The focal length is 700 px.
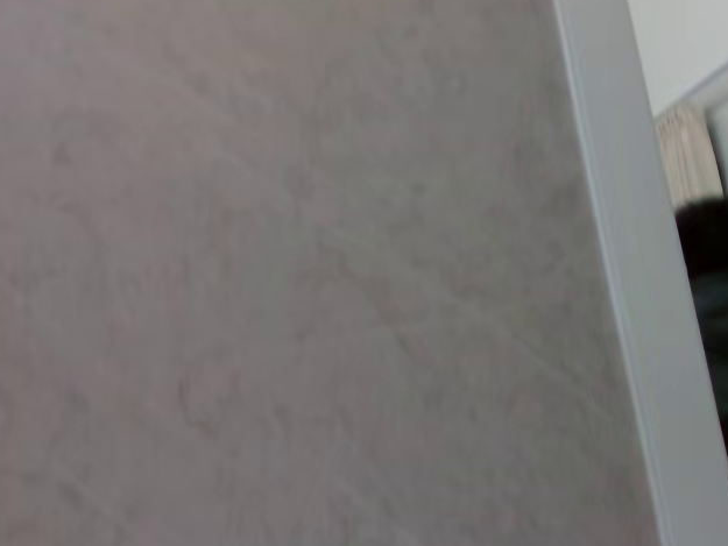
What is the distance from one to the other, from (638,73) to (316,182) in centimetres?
25.7

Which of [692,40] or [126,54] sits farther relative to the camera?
[692,40]

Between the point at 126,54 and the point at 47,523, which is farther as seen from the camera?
the point at 126,54

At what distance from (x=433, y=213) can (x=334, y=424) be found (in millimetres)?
162

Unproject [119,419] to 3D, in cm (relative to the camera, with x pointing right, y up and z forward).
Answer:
(-15.8, -9.5, 45.9)

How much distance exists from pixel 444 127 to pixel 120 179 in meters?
0.231

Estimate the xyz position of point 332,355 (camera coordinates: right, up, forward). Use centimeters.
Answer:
(-2.1, -5.6, 47.7)

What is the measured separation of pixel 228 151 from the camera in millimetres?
497

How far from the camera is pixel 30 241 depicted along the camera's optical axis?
1.556 ft

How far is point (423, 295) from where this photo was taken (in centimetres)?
49.0

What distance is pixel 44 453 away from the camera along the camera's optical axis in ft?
1.483

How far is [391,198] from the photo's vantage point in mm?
501

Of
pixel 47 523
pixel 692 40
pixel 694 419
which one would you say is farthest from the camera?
pixel 692 40

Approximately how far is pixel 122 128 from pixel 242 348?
175 mm

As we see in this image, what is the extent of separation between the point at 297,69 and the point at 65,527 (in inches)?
13.50

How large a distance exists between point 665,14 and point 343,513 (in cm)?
131.0

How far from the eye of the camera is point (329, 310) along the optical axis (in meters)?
0.483

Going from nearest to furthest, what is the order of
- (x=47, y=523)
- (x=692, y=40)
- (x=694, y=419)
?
(x=47, y=523) < (x=694, y=419) < (x=692, y=40)

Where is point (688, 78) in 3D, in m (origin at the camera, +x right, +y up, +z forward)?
(0.635, 0.380, 1.387)

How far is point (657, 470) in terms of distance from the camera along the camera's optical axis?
487 mm

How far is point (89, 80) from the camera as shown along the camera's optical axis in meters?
0.498

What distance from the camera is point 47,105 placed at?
0.492m

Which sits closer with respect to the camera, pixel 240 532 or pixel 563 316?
pixel 240 532
